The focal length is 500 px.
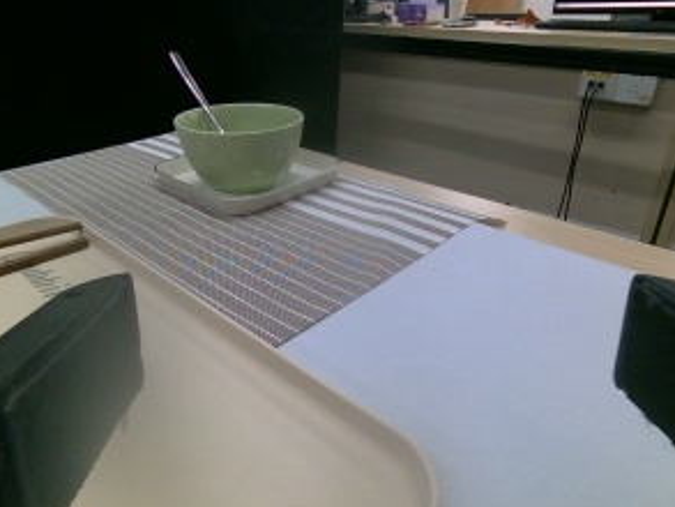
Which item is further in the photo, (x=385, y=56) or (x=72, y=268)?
(x=385, y=56)

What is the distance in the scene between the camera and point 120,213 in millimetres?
441

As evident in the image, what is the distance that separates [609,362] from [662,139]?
122.4 centimetres

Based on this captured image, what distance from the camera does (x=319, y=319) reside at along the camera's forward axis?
0.296 m

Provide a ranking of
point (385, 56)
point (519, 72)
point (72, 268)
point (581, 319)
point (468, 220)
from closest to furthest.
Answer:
1. point (581, 319)
2. point (72, 268)
3. point (468, 220)
4. point (519, 72)
5. point (385, 56)

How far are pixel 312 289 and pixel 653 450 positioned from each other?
0.651 feet

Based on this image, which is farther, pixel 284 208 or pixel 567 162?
pixel 567 162

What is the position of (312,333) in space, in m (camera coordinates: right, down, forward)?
(-0.014, 0.045, 0.284)

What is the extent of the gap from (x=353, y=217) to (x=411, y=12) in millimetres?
1493

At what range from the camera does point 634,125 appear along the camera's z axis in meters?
1.258

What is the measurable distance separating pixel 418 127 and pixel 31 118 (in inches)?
44.55

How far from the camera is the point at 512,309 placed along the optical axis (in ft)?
0.997

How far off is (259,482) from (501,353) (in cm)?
14.3

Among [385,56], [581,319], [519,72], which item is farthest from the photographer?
[385,56]

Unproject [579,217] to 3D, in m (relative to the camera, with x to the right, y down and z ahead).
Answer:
(0.687, -0.102, 1.424)

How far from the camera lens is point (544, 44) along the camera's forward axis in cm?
109.9

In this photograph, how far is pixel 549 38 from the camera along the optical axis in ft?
3.634

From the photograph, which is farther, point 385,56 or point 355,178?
point 385,56

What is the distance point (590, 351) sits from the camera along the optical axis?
0.884ft

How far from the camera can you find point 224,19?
1049 millimetres

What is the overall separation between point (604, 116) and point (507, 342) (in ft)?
4.078

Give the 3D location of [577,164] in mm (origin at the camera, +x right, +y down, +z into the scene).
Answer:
(656, -243, 1374)

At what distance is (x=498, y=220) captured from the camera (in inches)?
17.66
